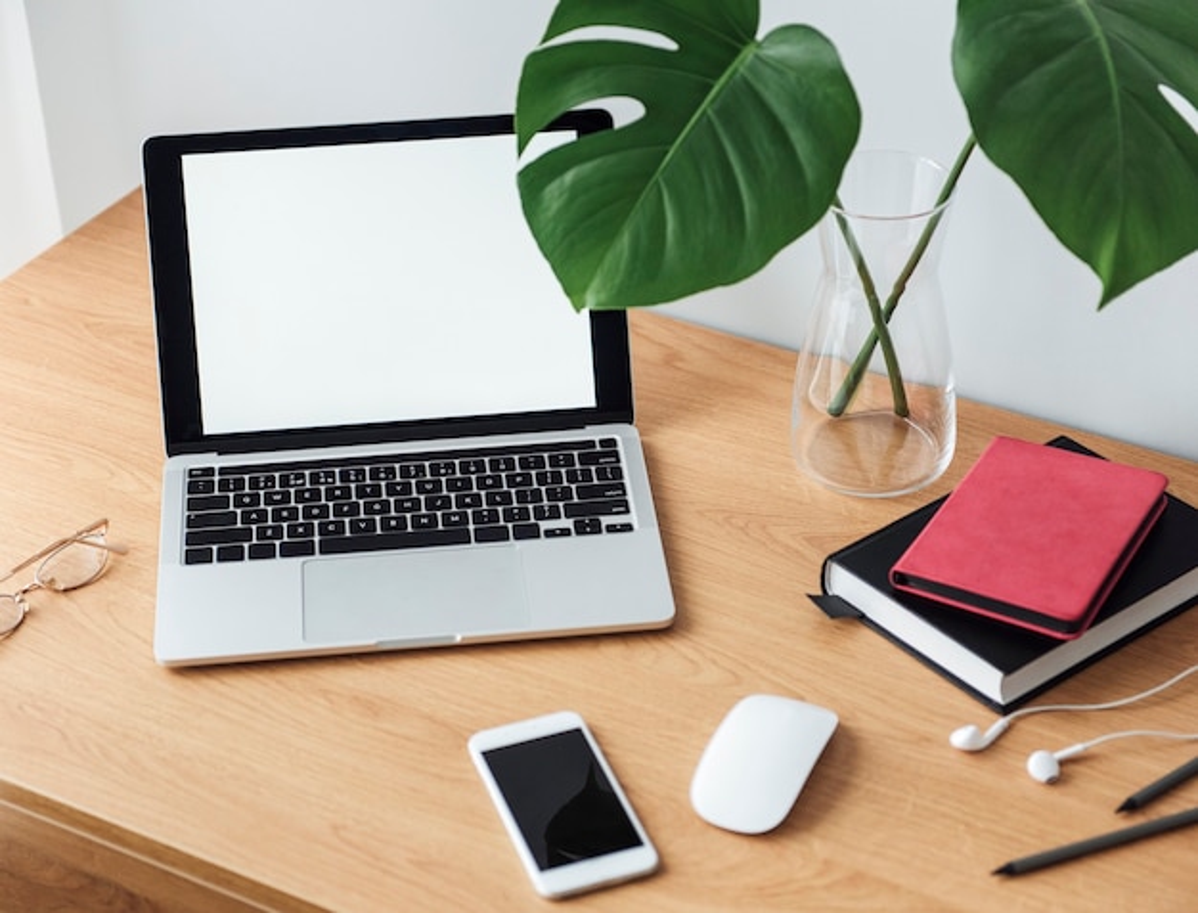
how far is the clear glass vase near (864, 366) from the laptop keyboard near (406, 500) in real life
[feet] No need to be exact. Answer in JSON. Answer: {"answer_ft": 1}
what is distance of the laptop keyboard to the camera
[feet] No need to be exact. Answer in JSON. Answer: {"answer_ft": 5}
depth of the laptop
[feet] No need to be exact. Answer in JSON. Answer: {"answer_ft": 5}
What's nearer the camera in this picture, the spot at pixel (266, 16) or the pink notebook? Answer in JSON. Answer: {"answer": "pink notebook"}
